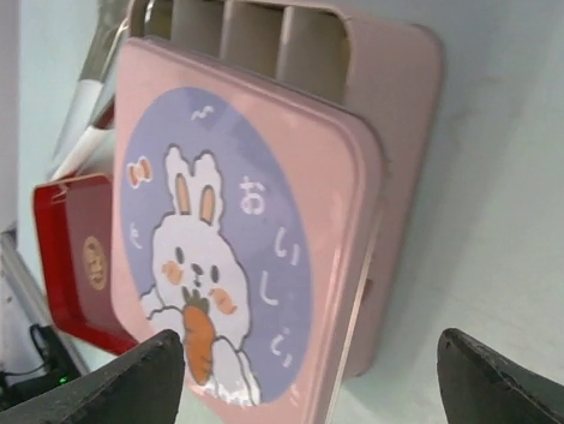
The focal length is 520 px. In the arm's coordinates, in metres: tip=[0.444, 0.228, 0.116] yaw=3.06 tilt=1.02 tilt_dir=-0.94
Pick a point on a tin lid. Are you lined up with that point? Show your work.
Tin lid: pixel (251, 163)
Where the gripper would land if lowered straight down: (494, 283)
Offset right in the picture ≈ -0.073 m
Offset up in the picture ≈ 0.052 m
Picture right, in the arm's axes = (cos(yaw), sin(yaw)) = (cos(3.06), sin(3.06)) = (-0.997, 0.082)
Picture up, in the arm's axes = (-sin(yaw), cos(yaw)) = (-0.082, -0.997)
Move = offset right × picture right + offset up × picture up = -0.073 × (-0.997, 0.082) + 0.052 × (-0.082, -0.997) = (0.069, -0.058) m
Goal = tip + move = (0.444, 0.228) + (0.069, -0.058) = (0.513, 0.170) m
Distance to move = √(0.069² + (-0.058)²) = 0.090 m
Lined up (within 0.02 m)? 0.090 ≥ 0.02, so no
